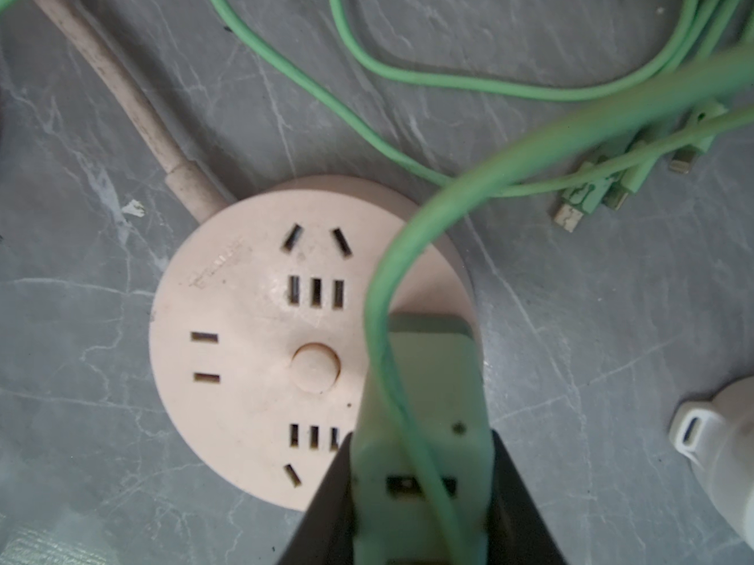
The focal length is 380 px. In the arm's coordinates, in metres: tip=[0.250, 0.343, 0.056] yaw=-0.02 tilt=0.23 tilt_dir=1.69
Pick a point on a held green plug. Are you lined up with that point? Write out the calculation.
Held green plug: at (421, 392)
Where the gripper would land: (425, 452)
Offset right in the picture ≈ 0.000 m
Offset up in the picture ≈ 0.025 m
Picture right, in the arm's axes = (cos(yaw), sin(yaw)) = (cos(-0.02), sin(-0.02)) = (1.000, -0.020)
Picture up, in the arm's axes = (-sin(yaw), cos(yaw)) = (0.020, 1.000)
Move = offset right × picture right + offset up × picture up = 0.000 × (1.000, -0.020) + 0.025 × (0.020, 1.000) = (0.001, 0.025) m
New position = tip + move = (0.250, 0.343) + (0.001, 0.025) = (0.251, 0.368) m
Distance to move = √(0.001² + 0.025²) = 0.025 m
Lined up (within 0.02 m)? 0.025 ≥ 0.02, so no
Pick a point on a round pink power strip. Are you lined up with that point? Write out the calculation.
Round pink power strip: at (254, 362)
Where the gripper would land: (425, 452)
Offset right in the picture ≈ -0.052 m
Offset up in the picture ≈ 0.010 m
Picture right, in the arm's axes = (cos(yaw), sin(yaw)) = (cos(-0.02), sin(-0.02)) = (1.000, -0.020)
Picture up, in the arm's axes = (-sin(yaw), cos(yaw)) = (0.020, 1.000)
Move = offset right × picture right + offset up × picture up = -0.052 × (1.000, -0.020) + 0.010 × (0.020, 1.000) = (-0.052, 0.011) m
New position = tip + move = (0.250, 0.343) + (-0.052, 0.011) = (0.198, 0.354) m
Distance to move = √((-0.052)² + 0.011²) = 0.053 m
Lined up (within 0.02 m)? 0.053 ≥ 0.02, so no
